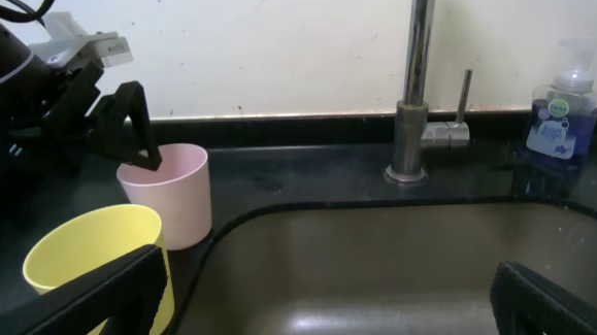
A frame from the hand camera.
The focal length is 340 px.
Query: Pick the one farther from the gripper's fingertips: the soap bottle located at (566, 108) or the faucet located at (419, 77)?
Result: The soap bottle.
Query: to bring the soap bottle located at (566, 108) to the yellow cup located at (89, 258), closer to camera or farther from camera?
Result: Closer.
Query: To get the soap bottle located at (566, 108) over to the pink cup located at (173, 200), would it have to go right or left in the image?
Result: Left.
Query: For the faucet located at (419, 77), the stationary target, which direction must the yellow cup located at (89, 258) be moved horizontally in the image?
Result: Right.
Query: Compared to the faucet located at (419, 77), which way vertically is the yellow cup located at (89, 258) in the image, down or up?
Result: Down.
